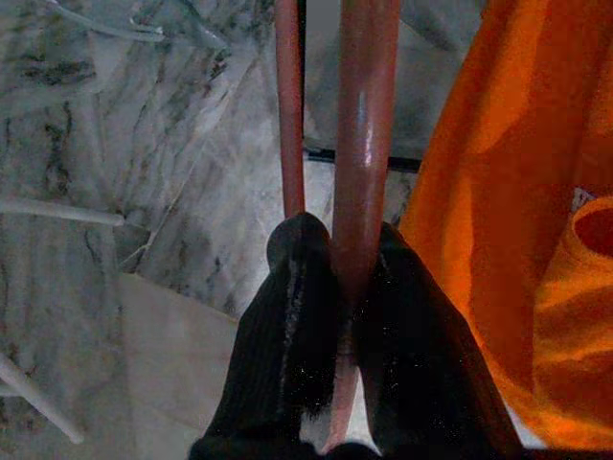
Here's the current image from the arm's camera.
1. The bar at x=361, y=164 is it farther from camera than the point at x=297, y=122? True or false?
false
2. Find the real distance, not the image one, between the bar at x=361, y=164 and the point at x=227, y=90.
about 884 mm
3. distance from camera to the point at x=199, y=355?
about 734 mm
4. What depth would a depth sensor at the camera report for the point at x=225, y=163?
about 827 mm
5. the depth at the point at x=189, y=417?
about 708 mm
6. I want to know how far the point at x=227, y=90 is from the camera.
about 874 mm
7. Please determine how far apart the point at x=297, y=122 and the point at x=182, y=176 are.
about 744 mm
